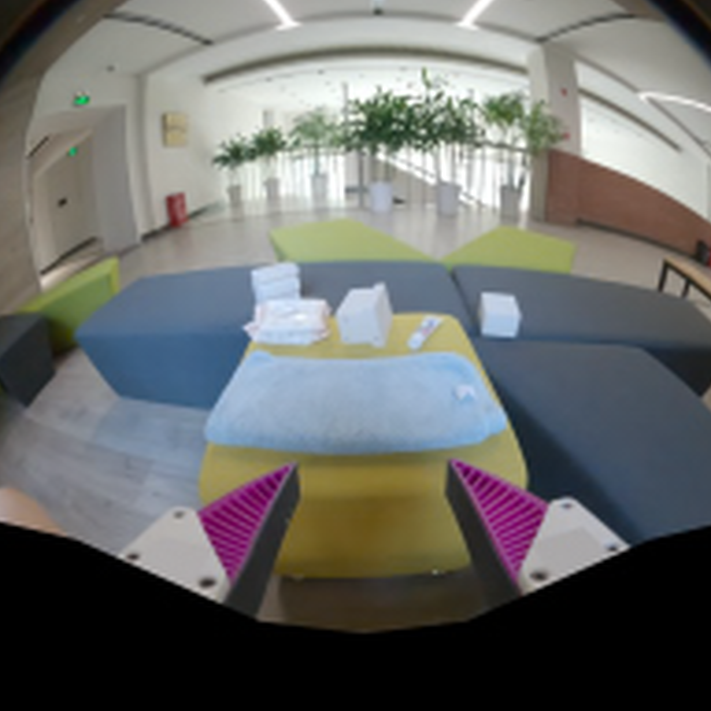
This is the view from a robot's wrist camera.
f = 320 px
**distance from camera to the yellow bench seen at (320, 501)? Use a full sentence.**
The yellow bench seen at (320, 501) is at a depth of 13.7 inches.

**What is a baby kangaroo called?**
A joey

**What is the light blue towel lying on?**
The light blue towel is lying on the yellow seat.

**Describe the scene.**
A gripper with two purple ribbed fingers faces a seating area in a bright, spacious lobby. Dark and yellow-green padded seats hold a folded cloth and several white items. Tall potted plants stand along the far side.

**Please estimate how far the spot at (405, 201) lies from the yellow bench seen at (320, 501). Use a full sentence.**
Going straight from the spot at (405, 201) to the yellow bench seen at (320, 501) covers 203.0 inches.

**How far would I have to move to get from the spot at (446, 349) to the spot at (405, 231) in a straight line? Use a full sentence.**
Going straight from the spot at (446, 349) to the spot at (405, 231) covers 112.9 inches.

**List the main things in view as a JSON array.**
["folded towel", "yellow seat", "dark blue-grey benches", "green seats", "white packages", "white tube", "potted plants", "gripper fingers"]

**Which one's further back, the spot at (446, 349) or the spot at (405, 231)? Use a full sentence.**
Of the two, the spot at (446, 349) and the spot at (405, 231), the farther is the spot at (405, 231).

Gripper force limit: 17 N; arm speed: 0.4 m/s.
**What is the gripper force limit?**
The gripper force limit is 17 N.

